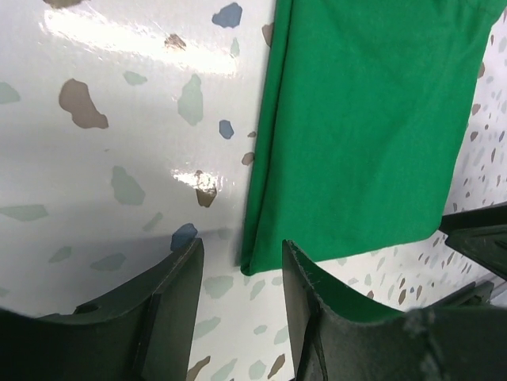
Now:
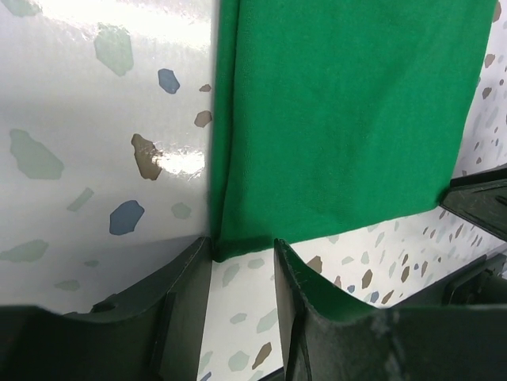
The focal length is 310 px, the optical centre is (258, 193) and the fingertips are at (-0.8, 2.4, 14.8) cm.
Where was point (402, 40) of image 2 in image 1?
[404, 97]
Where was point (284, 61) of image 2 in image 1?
[313, 114]
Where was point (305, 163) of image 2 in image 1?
[324, 196]
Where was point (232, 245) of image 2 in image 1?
[263, 262]
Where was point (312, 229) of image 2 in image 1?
[326, 252]
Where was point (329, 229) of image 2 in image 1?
[339, 252]
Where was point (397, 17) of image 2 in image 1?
[400, 79]
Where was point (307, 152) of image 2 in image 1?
[326, 186]
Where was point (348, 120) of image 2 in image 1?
[359, 160]
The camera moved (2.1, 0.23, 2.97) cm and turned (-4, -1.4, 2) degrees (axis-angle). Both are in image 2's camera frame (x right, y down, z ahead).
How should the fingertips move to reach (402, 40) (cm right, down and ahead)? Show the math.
Match in image 1: (404, 97)
Lens distortion: small
Corrected for the turn = (404, 97) rotated by (4, 1.4, -2) degrees = (413, 66)
Parallax in y = 66 - 40 = 26 px
Pixels from centre = 66 - 193 = -127 px
Depth = (focal length * move down - pixels from centre * move ahead) / parallax = (310 * 0.23 - (-127) * 2.97) / 26 = (71.3 - (-377.19)) / 26 = 448.49 / 26 = 17.2 cm
Right of the camera = (x - centre x) * depth / focal length = (402 - 258) * 17.2 / 310 = 8.0 cm
Down from the camera = (y - centre y) * depth / focal length = (40 - 193) * 17.2 / 310 = -8.5 cm
Offset = (right, down, depth) - fingertips = (8.0, -8.5, 17.2) - (-0.8, 2.4, 14.8) = (8.8, -10.9, 2.4) cm
If I closed now, would that point be between the fingertips? no
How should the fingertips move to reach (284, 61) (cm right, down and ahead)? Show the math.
Match in image 1: (313, 114)
Lens distortion: small
Corrected for the turn = (313, 114) rotated by (4, 1.4, -2) degrees = (319, 88)
Parallax in x = 319 - 284 = 35 px
Pixels from centre = 319 - 258 = 61 px
Depth = (focal length * move right - pixels from centre * move ahead) / parallax = (310 * 2.1 - 61 * 2.97) / 35 = (651 - 181.17) / 35 = 469.83 / 35 = 13.4 cm
Right of the camera = (x - centre x) * depth / focal length = (284 - 258) * 13.4 / 310 = 1.1 cm
Down from the camera = (y - centre y) * depth / focal length = (61 - 193) * 13.4 / 310 = -5.7 cm
Offset = (right, down, depth) - fingertips = (1.1, -5.7, 13.4) - (-0.8, 2.4, 14.8) = (1.9, -8.1, -1.4) cm
If I closed now, would that point be between the fingertips? no
